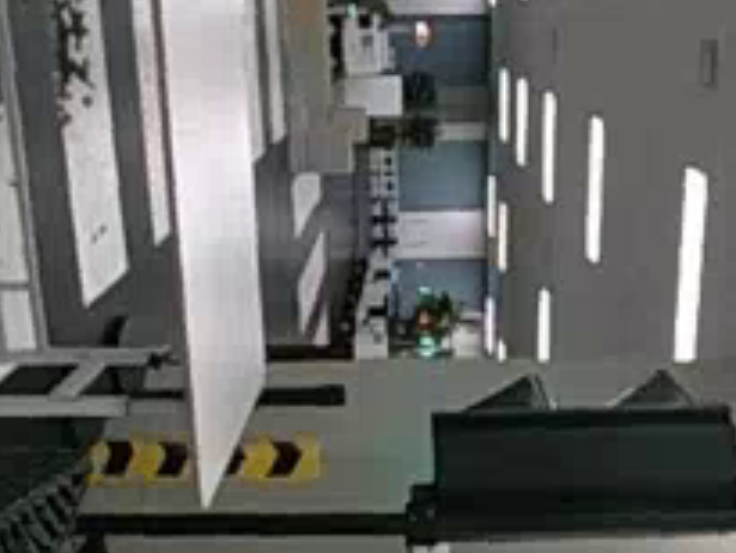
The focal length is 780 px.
Query: Estimate the camera's range to the spot at pixel <375, 418>.
Result: The spot at pixel <375, 418> sits about 2.95 m away.
Query: Which is farther out, the spot at pixel <712, 91> or the spot at pixel <648, 350>?
Result: Farther: the spot at pixel <648, 350>
Query: Given 4 m, is the spot at pixel <353, 490> nearer the camera than that?
Result: Yes.
Query: Am I right that the spot at pixel <310, 292> is closer to the camera than the spot at pixel <730, 360>, or not?
Result: No.
